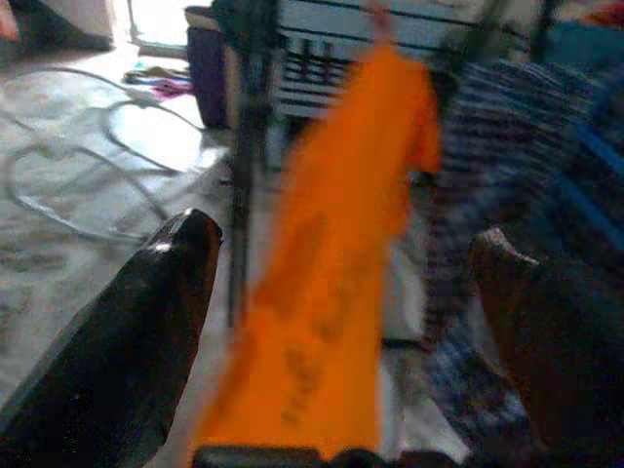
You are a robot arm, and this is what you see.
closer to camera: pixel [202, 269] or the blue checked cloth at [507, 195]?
pixel [202, 269]
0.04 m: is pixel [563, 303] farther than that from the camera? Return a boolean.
true
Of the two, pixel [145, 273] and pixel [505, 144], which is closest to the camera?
pixel [145, 273]
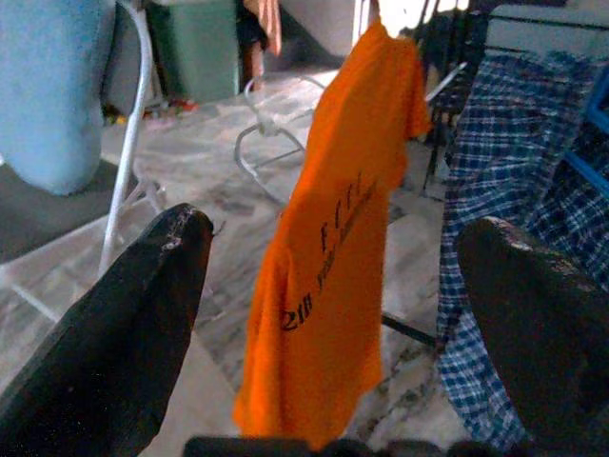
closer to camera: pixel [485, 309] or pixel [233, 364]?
pixel [485, 309]
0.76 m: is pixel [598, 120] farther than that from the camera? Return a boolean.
false
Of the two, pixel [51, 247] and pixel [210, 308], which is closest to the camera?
pixel [51, 247]
